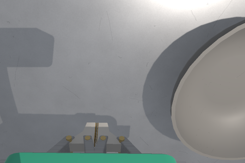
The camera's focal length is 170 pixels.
sideways and vertical correction to aim the gripper at the bowl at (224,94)?
(A) left: 13 cm, up: 2 cm
(B) right: 13 cm, up: 2 cm
(B) right: 13 cm, up: 2 cm
Where along the depth axis is the bowl, counting from the camera?
(A) 163 cm
(B) 18 cm
(C) 78 cm
(D) 37 cm
(B) 18 cm
